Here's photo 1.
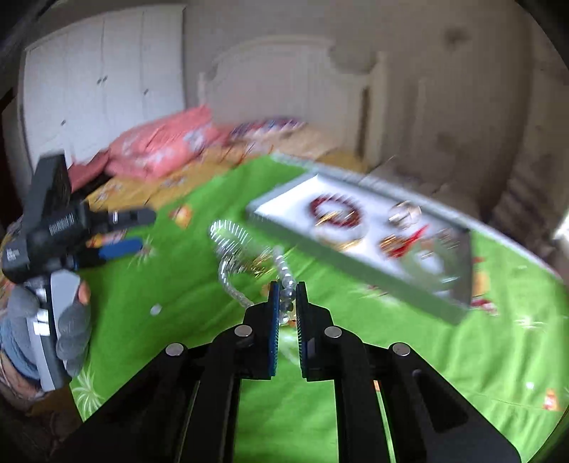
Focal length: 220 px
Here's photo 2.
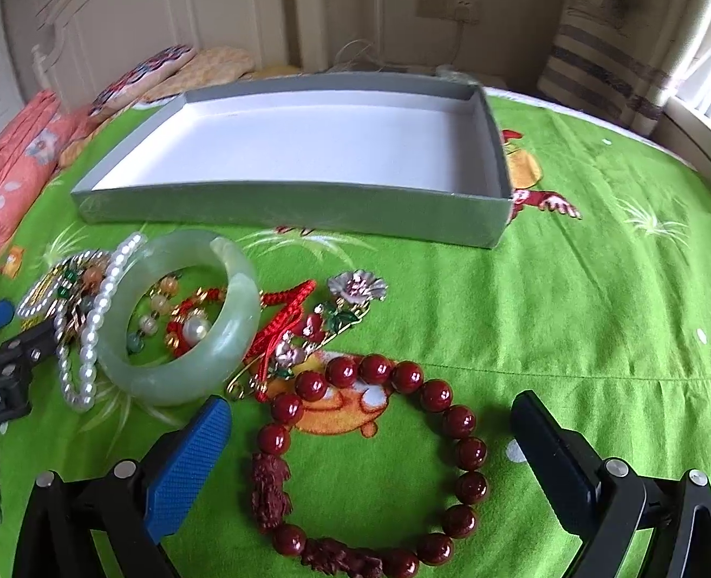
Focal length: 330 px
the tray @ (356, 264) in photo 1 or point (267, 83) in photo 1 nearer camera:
the tray @ (356, 264) in photo 1
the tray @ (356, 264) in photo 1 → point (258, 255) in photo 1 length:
110 millimeters
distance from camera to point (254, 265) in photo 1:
238 millimeters
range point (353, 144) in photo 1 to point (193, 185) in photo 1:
785 millimeters
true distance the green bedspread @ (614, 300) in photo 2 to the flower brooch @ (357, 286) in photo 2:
129 millimeters
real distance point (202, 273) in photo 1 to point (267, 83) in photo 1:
1320 millimeters
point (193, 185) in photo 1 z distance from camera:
791 millimeters
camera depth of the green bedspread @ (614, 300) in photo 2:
130 millimeters
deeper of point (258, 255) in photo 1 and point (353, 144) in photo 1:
point (353, 144) in photo 1
